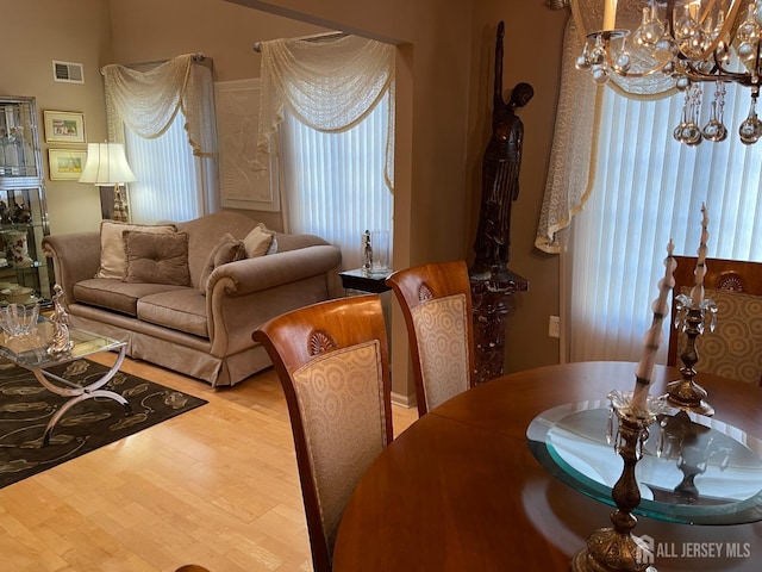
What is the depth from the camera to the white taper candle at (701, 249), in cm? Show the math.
Edge pixels: (706, 206), (695, 308)
Real size parallel to the image plane ≈ 26.7 cm
Apparent size = √((706 − 695)² + (308 − 206)²) = 103 px
Focal length ≈ 570 px
Distance from the camera = focal length × real size ÷ apparent size = 570 × 26.7 ÷ 103 = 147.8 cm
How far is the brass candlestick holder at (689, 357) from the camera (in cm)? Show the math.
Edge pixels: (705, 299), (691, 411)
Real size parallel to the image plane ≈ 29.5 cm
Apparent size = √((705 − 691)² + (411 − 299)²) = 113 px
Distance from the camera = focal length × real size ÷ apparent size = 570 × 29.5 ÷ 113 = 148.8 cm
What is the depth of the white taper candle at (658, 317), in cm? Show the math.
Edge pixels: (674, 243), (635, 414)
Real size parallel to the image plane ≈ 24.5 cm
Apparent size = √((674 − 635)² + (414 − 243)²) = 175 px
Distance from the camera = focal length × real size ÷ apparent size = 570 × 24.5 ÷ 175 = 79.8 cm
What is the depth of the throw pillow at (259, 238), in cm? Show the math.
Edge pixels: (260, 223), (259, 256)
Real size parallel to the image plane ≈ 22.8 cm
Apparent size = √((260 − 259)² + (256 − 223)²) = 33 px
Distance from the camera = focal length × real size ÷ apparent size = 570 × 22.8 ÷ 33 = 393.8 cm
